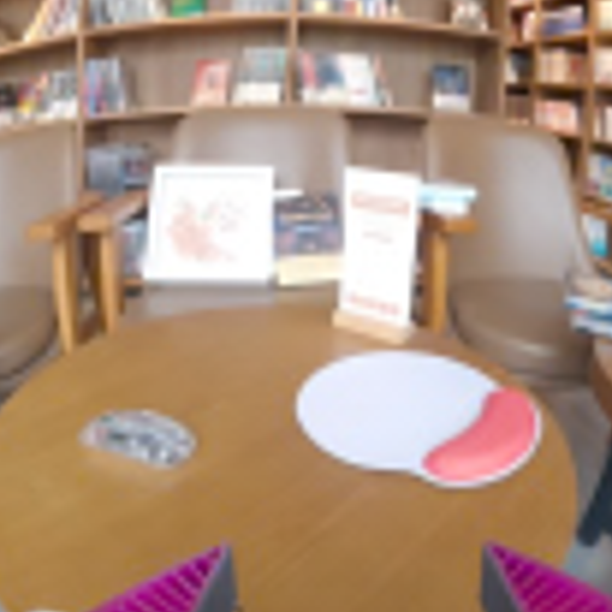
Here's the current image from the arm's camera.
How far would I have to move to get from the surface at x=359, y=98 to the surface at x=561, y=311 in a straight line? I need it in inches. 53.0 in
closer one? the surface at x=151, y=264 / the round pink-red mat located at x=478, y=436 the round pink-red mat located at x=478, y=436
what depth is the round wooden table located at x=294, y=555 at
I need it in inches. 13.7 in
For this image, determine the depth of the surface at x=359, y=98. I need it in inches. 79.9 in
